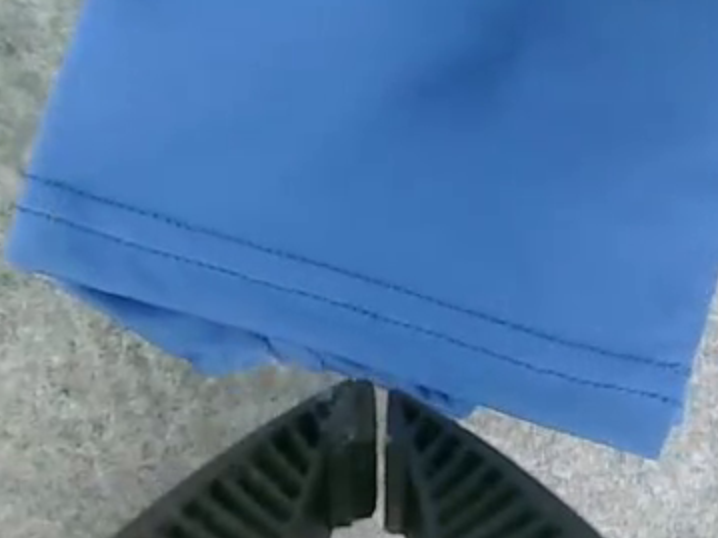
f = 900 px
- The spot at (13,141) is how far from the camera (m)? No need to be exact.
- 0.24 meters
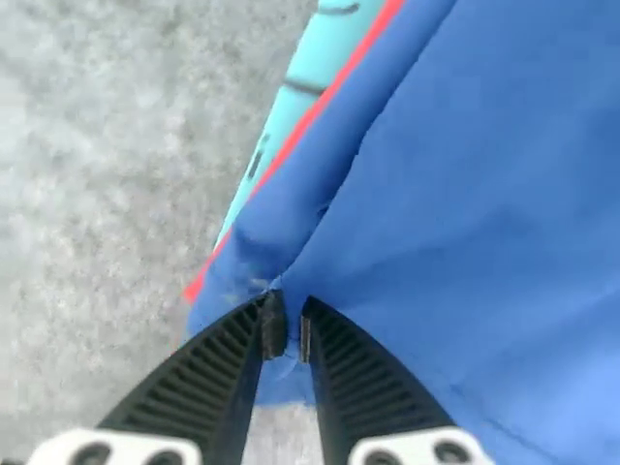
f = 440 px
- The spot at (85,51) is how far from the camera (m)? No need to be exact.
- 0.15 meters
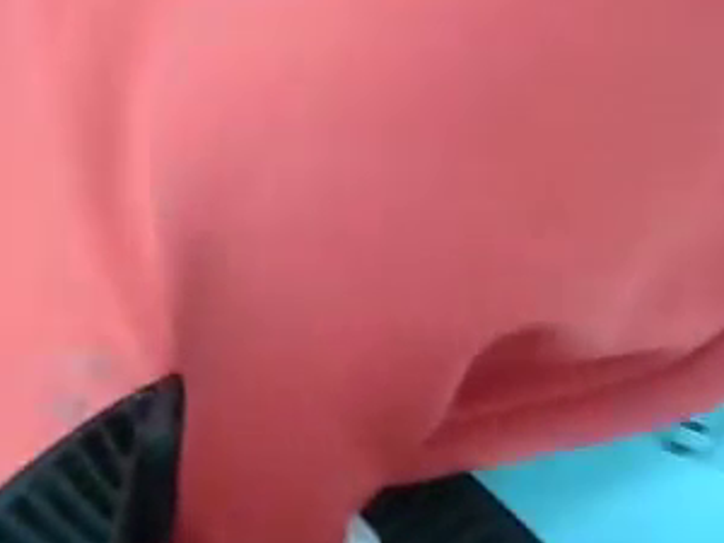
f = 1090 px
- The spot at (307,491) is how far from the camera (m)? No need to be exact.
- 0.12 meters
